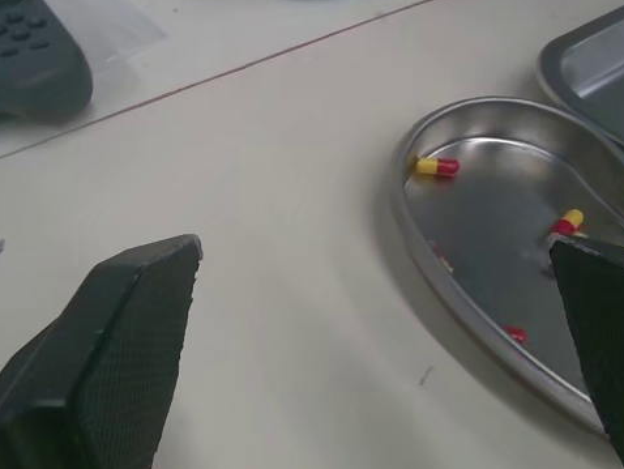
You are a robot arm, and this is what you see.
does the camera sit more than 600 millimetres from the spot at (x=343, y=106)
no
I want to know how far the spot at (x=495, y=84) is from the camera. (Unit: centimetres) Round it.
27 centimetres
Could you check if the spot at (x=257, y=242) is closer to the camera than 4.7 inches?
no
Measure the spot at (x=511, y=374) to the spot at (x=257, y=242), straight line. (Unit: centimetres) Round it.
11 centimetres
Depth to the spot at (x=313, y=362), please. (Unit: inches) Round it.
7 inches
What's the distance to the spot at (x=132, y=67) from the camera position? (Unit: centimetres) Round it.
29 centimetres
